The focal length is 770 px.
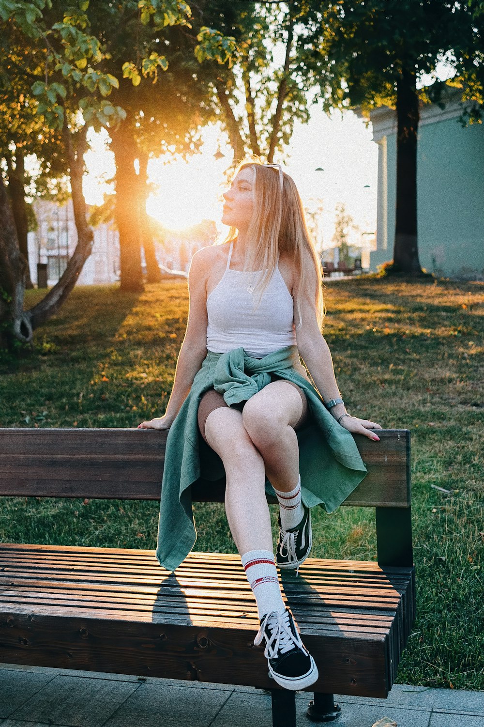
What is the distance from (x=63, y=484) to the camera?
317 centimetres

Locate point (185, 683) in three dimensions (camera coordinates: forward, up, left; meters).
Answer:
(3.10, -1.28, 0.23)

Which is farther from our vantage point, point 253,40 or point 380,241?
point 380,241

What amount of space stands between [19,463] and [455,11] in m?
11.9

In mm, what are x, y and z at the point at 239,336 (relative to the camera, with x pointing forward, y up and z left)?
(3240, 114, 11)

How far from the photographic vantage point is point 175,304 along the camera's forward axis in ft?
50.4

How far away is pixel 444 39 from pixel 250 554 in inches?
463

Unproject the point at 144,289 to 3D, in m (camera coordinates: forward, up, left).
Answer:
(19.11, 1.83, 2.41)

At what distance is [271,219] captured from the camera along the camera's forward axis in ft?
10.9

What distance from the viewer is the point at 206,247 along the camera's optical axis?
11.1 ft

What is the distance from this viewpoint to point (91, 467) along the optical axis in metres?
3.14

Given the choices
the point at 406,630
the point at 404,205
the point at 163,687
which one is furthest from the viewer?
the point at 404,205

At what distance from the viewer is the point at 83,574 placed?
2.87 m

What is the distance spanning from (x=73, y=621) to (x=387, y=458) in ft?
4.01

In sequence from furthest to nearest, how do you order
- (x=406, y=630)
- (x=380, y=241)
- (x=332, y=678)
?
(x=380, y=241) > (x=406, y=630) > (x=332, y=678)

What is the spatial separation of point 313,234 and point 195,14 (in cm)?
1027

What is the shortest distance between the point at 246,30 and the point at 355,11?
1985 mm

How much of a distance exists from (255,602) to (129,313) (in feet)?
40.7

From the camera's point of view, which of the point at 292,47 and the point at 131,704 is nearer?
the point at 131,704

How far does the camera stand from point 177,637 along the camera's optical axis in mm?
2344

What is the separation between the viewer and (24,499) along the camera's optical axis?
17.6ft

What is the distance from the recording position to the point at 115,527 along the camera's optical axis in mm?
4758

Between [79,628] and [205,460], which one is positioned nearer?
[79,628]
